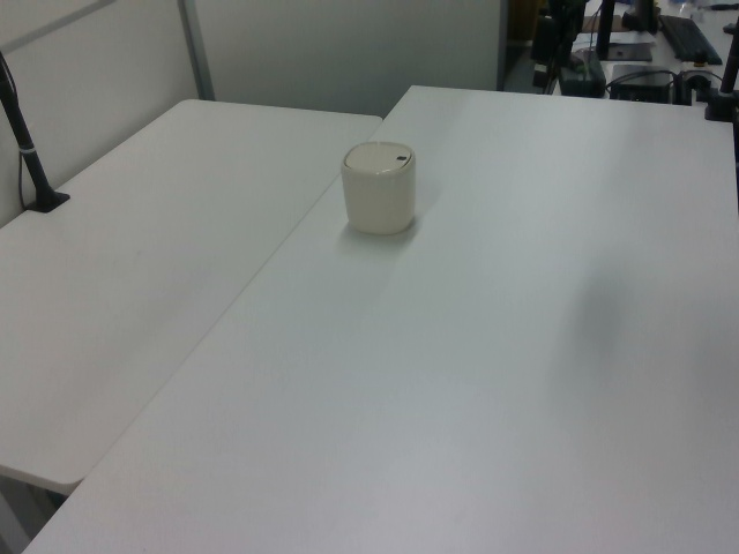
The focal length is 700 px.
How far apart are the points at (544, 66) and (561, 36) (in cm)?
4.5
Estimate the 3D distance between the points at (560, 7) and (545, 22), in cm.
3.4
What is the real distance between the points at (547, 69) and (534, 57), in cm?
3.6
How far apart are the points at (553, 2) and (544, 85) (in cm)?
11.3
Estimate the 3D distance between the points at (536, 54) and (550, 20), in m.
0.05
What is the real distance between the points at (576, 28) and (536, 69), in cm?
9.6
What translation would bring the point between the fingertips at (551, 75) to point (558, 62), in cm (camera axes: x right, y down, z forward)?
1.8, -2.8, 2.9
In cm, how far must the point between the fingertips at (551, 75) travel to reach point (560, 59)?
4.5
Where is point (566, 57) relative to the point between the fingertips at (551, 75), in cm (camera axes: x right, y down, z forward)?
2.7, -3.3, 1.8
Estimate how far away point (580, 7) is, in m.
1.03
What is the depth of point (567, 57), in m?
1.07
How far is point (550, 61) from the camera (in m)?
0.98
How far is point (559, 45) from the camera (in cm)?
97.8
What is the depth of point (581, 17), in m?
1.04
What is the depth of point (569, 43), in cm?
105.5
